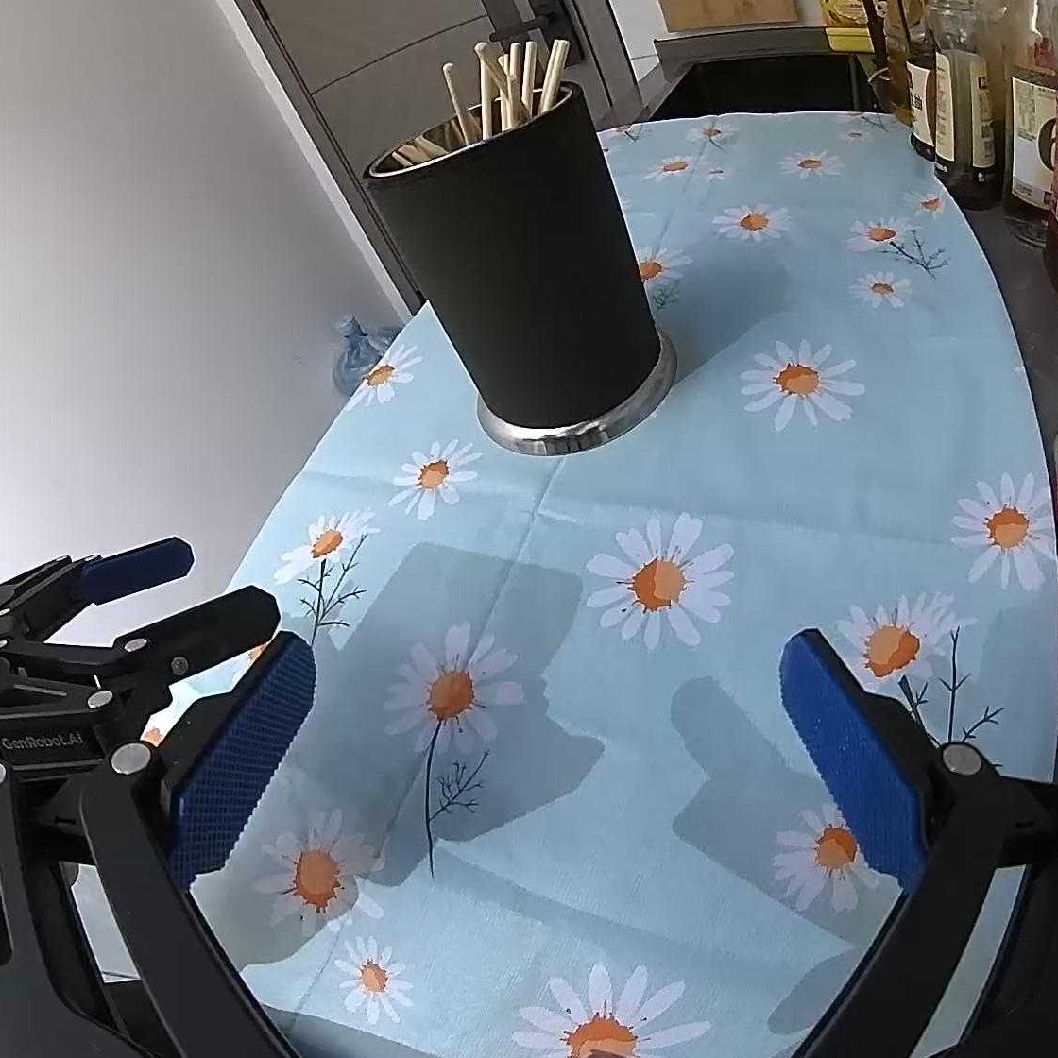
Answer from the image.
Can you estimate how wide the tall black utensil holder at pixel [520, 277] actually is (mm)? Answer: 99 mm
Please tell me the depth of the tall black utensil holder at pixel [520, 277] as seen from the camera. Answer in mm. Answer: 238 mm
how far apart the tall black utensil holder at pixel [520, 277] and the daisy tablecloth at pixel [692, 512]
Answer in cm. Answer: 12.8 cm
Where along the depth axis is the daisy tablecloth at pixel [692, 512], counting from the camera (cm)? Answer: 25.4 cm
